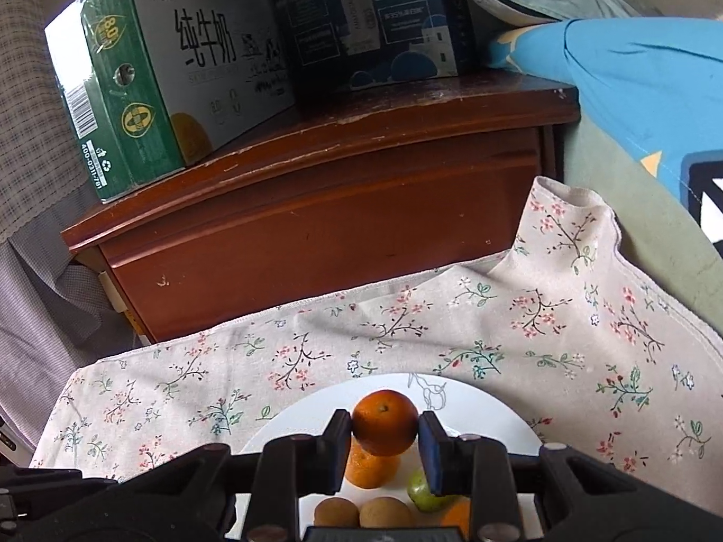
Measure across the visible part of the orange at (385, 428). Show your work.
Physical span ~ 2.5 cm
Opposite edges: (385, 389), (385, 456)
Apparent span = 456 - 389 = 67 px
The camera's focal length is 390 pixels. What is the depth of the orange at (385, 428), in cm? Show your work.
Depth = focal length * physical span / apparent span = 390 * 2.5 / 67 = 14.6 cm
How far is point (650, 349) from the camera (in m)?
0.201
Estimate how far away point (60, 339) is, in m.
0.450
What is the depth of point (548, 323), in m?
0.289
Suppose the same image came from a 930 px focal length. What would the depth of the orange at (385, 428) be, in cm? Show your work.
Depth = focal length * physical span / apparent span = 930 * 2.5 / 67 = 34.7 cm
